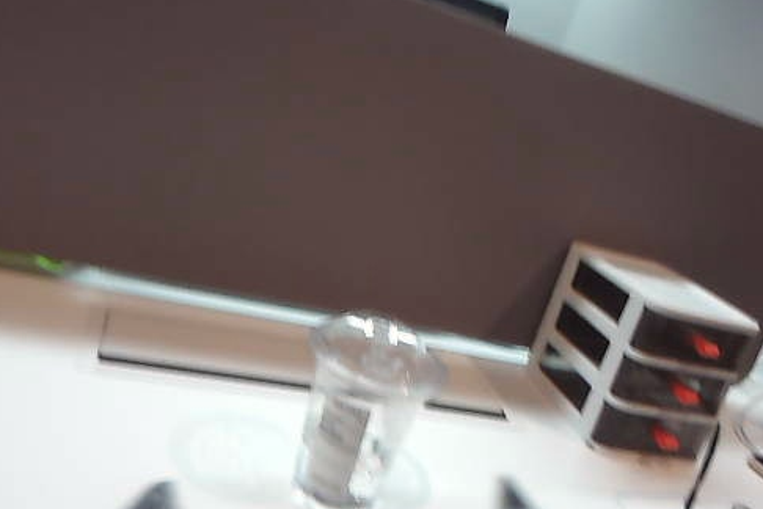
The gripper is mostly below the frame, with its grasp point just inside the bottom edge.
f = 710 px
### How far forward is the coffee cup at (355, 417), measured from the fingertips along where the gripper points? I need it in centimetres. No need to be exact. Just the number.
26

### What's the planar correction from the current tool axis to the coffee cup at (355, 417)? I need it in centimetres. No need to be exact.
2 to the left and 24 down

